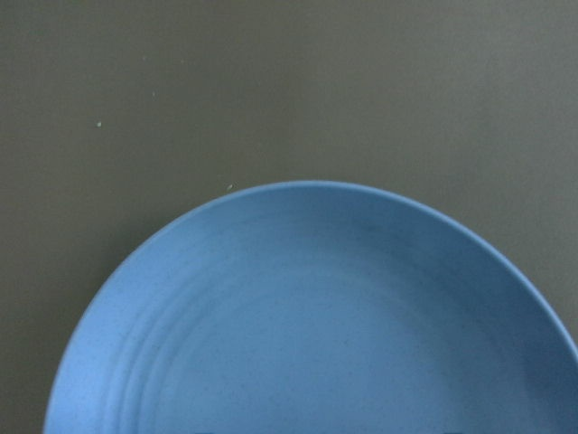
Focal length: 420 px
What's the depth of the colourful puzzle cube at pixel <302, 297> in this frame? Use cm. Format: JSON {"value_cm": null}
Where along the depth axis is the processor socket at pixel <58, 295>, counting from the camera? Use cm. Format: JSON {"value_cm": null}
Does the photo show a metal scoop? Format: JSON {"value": false}
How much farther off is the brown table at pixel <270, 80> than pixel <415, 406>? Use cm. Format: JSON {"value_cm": 4.0}
